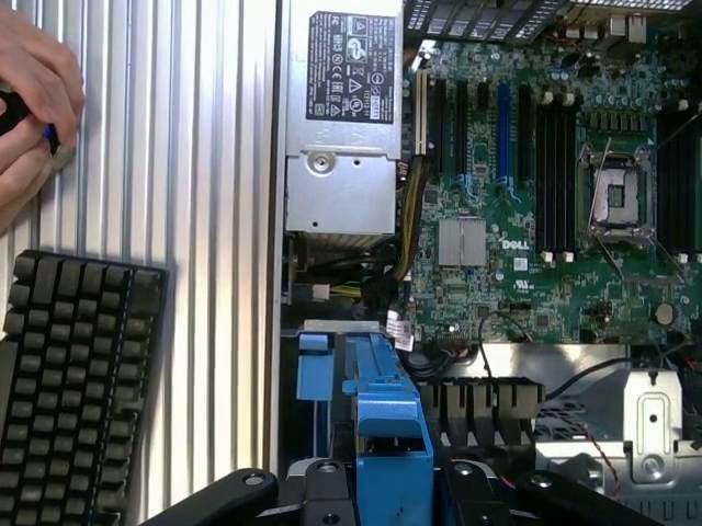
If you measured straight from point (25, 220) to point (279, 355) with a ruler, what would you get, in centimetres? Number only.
31.0
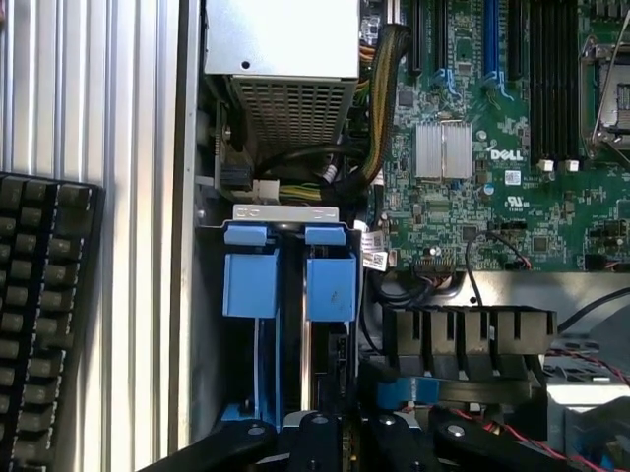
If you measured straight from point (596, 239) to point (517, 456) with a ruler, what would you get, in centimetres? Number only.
28.7
